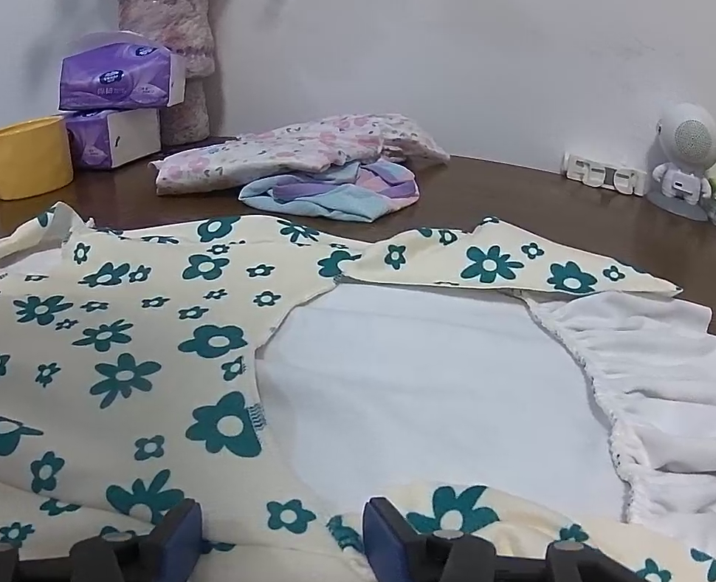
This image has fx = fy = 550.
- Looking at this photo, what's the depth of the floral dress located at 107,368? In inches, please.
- The camera is 8 inches from the floral dress located at 107,368.
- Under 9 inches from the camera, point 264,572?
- Yes
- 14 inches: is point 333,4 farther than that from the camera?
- Yes
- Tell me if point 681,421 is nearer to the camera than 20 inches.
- Yes
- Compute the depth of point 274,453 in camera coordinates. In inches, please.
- 7 inches from the camera.
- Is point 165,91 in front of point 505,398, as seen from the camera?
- No
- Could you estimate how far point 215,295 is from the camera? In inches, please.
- Roughly 11 inches.
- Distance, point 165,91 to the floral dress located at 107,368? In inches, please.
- That's roughly 18 inches.
